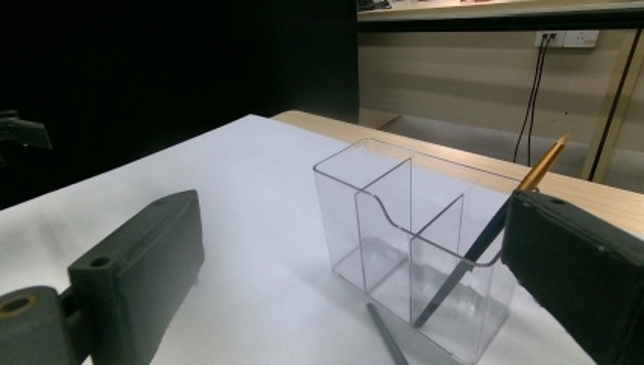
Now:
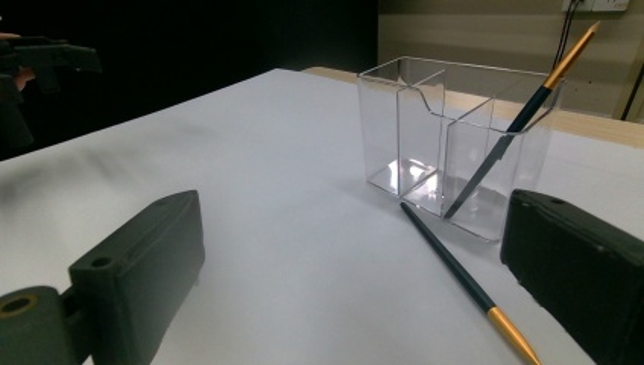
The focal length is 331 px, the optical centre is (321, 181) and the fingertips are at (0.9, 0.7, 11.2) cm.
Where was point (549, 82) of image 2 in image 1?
[522, 188]
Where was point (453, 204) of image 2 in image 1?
[424, 309]
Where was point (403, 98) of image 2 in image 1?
[361, 201]
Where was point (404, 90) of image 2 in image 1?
[361, 194]
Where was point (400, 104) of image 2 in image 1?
[358, 205]
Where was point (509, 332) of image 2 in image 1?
out of view
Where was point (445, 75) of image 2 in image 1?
[410, 163]
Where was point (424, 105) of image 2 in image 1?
[384, 214]
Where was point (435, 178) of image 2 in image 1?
[403, 271]
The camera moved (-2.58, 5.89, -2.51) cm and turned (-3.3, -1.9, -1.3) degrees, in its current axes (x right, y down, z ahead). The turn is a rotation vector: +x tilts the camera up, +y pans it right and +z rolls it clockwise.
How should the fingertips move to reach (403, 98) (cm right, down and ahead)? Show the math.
Match in image 1: (361, 201)
Lens distortion: small
Corrected for the turn = (361, 201) rotated by (3.3, 1.9, 1.3) degrees = (372, 183)
Parallax in y = 183 - 98 = 85 px
Pixels from centre = 183 - 181 = 2 px
Depth = (focal length · move down - pixels from centre · move ahead) / parallax = (331 · 5.89 - 2 · (-2.51)) / 85 = (1949.59 - (-5.02)) / 85 = 1954.61 / 85 = 23.0 cm
Right of the camera = (x - centre x) · depth / focal length = (403 - 321) · 23.0 / 331 = 5.7 cm
Down from the camera = (y - centre y) · depth / focal length = (98 - 181) · 23.0 / 331 = -5.8 cm
Offset = (right, down, depth) - fingertips = (5.7, -5.8, 23.0) - (0.9, 0.7, 11.2) = (4.8, -6.5, 11.8) cm
Between the fingers? no
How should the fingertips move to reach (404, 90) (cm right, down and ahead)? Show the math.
Match in image 1: (361, 194)
Lens distortion: small
Corrected for the turn = (361, 194) rotated by (3.3, 1.9, 1.3) degrees = (372, 176)
Parallax in y = 176 - 90 = 86 px
Pixels from centre = 176 - 181 = -5 px
Depth = (focal length · move down - pixels from centre · move ahead) / parallax = (331 · 5.89 - (-5) · (-2.51)) / 86 = (1949.59 - 12.55) / 86 = 1937.04 / 86 = 22.5 cm
Right of the camera = (x - centre x) · depth / focal length = (404 - 321) · 22.5 / 331 = 5.6 cm
Down from the camera = (y - centre y) · depth / focal length = (90 - 181) · 22.5 / 331 = -6.2 cm
Offset = (right, down, depth) - fingertips = (5.6, -6.2, 22.5) - (0.9, 0.7, 11.2) = (4.7, -6.9, 11.3) cm
Between the fingers? no
